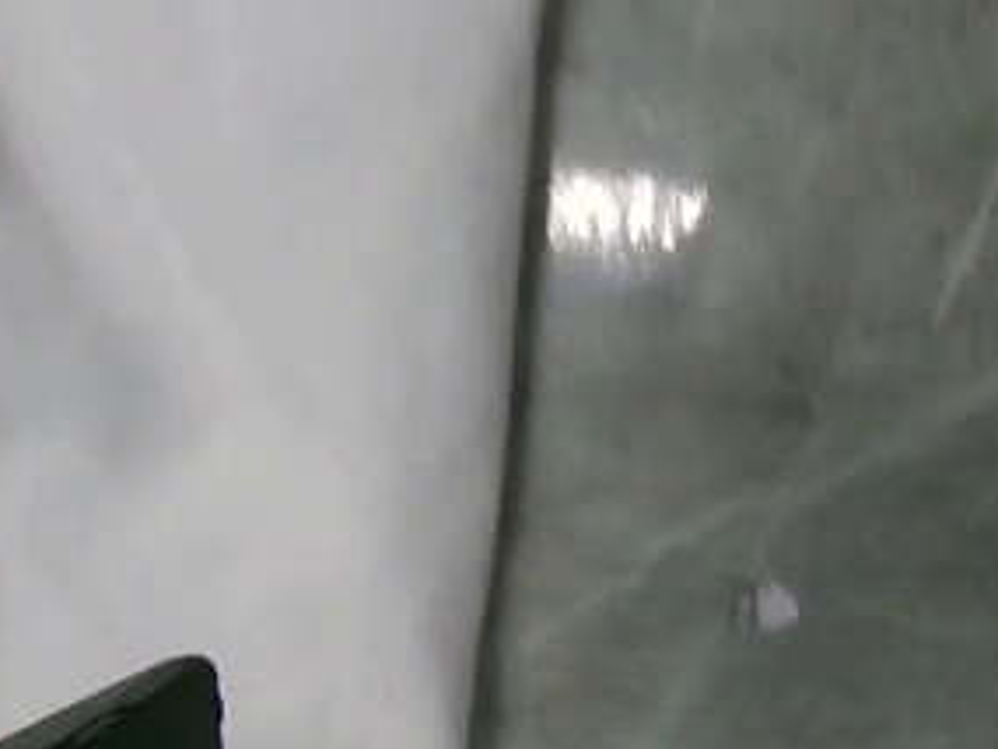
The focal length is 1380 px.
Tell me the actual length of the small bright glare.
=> 21 millimetres
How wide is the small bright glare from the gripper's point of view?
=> 11 millimetres
